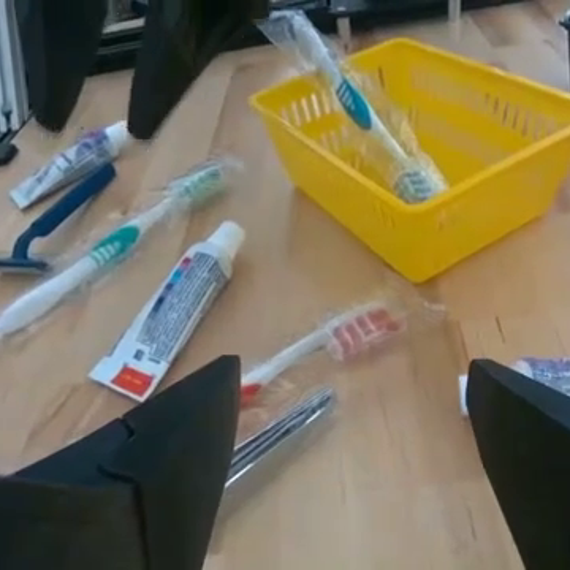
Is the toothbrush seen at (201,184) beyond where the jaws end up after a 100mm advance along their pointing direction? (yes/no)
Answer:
Yes
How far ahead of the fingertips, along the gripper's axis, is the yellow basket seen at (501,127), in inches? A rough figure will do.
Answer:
Around 8in
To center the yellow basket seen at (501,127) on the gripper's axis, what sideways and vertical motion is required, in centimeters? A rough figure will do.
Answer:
Right 9cm, up 4cm
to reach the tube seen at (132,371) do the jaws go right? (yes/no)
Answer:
No
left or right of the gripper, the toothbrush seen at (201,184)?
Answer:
Left
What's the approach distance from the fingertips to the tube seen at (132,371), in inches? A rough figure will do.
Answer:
Around 4in
